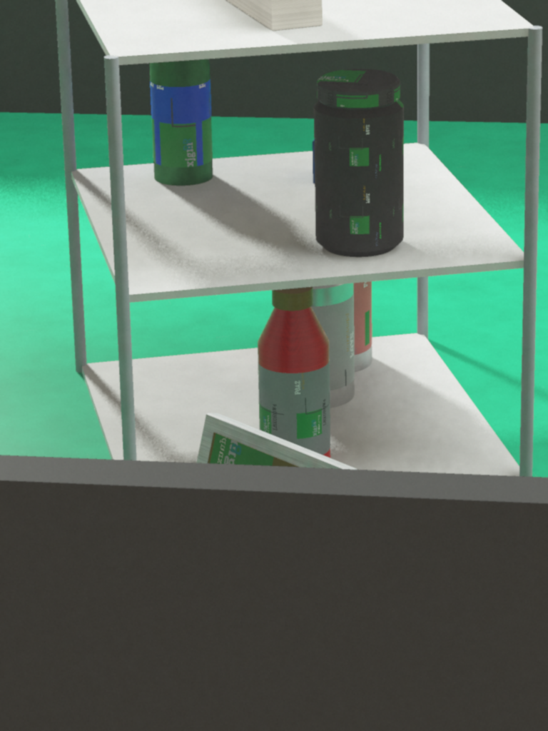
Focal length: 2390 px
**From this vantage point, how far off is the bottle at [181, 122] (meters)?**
The depth of the bottle at [181, 122] is 1.85 m.

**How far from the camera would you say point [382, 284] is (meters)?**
Measured from the camera, point [382, 284] is 2.16 m away.

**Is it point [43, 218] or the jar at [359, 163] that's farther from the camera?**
Of point [43, 218] and the jar at [359, 163], the more distant from the viewpoint is point [43, 218].

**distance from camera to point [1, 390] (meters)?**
From the lens, point [1, 390] is about 1.95 m away.

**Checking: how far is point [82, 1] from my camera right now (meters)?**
Along the camera's viewing axis, point [82, 1] is 1.73 m out.

